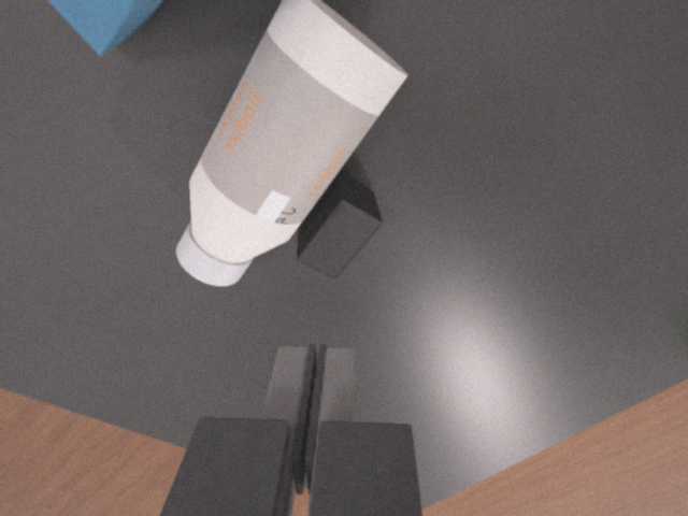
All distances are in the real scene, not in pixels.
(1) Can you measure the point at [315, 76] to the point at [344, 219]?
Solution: About 6 cm.
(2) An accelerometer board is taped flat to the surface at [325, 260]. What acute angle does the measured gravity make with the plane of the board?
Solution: About 90°.
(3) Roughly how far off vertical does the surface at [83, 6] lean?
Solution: About 46°.
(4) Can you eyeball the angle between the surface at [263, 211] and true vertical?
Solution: About 81°.
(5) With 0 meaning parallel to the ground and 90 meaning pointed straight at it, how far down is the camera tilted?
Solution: About 53°.
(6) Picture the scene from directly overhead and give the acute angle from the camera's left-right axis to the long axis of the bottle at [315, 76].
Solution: About 55°.
